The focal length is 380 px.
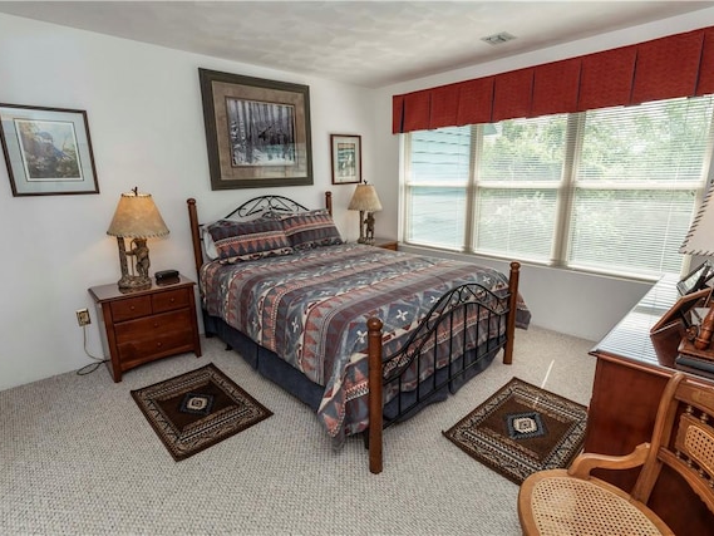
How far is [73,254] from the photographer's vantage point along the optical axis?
2.76 m

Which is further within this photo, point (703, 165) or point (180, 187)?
point (180, 187)

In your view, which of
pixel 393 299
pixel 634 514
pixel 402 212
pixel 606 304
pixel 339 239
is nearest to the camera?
pixel 634 514

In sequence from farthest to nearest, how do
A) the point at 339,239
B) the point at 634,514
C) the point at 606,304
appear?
1. the point at 339,239
2. the point at 606,304
3. the point at 634,514

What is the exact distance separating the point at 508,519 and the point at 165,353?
8.17 feet

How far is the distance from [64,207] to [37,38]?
1.08 meters

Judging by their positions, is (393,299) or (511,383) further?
(511,383)

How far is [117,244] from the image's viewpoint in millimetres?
2911

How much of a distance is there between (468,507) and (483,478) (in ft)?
0.66

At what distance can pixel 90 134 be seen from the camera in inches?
107

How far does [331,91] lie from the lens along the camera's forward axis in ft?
13.5

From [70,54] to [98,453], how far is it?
2.56m

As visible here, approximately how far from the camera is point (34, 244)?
2602mm

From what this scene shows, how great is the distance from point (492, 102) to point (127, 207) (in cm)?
310

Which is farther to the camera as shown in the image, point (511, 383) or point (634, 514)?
point (511, 383)

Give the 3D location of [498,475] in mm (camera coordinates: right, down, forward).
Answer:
(692, 1011, 1862)

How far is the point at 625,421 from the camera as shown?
1.37 meters

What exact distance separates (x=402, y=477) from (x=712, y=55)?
3116 millimetres

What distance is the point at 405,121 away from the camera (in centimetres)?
416

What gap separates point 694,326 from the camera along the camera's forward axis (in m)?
1.33

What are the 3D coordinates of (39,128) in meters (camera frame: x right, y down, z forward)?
(-2.10, -0.92, 2.51)

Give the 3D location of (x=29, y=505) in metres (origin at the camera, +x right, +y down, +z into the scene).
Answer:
(-1.47, 1.06, 1.70)

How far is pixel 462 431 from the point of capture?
2.16 meters
